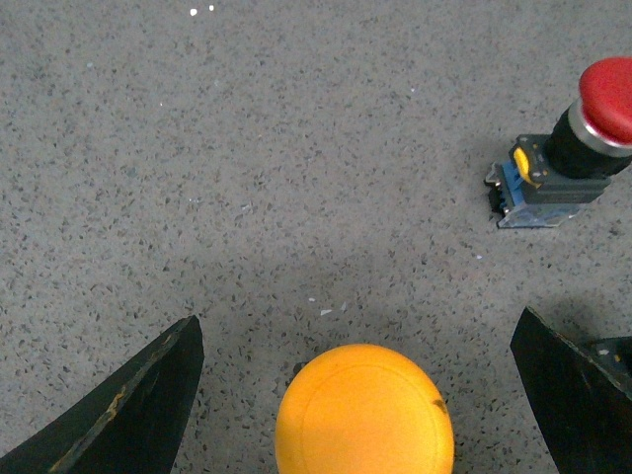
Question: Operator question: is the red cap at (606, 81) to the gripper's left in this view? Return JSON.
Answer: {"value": false}

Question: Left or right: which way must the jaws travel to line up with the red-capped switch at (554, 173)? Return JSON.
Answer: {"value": "right"}

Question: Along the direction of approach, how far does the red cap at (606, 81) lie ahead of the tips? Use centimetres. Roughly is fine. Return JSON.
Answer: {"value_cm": 7}

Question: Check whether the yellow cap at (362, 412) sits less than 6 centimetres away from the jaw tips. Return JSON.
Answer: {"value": true}

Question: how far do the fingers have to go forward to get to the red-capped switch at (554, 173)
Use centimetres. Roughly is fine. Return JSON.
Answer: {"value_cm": 8}

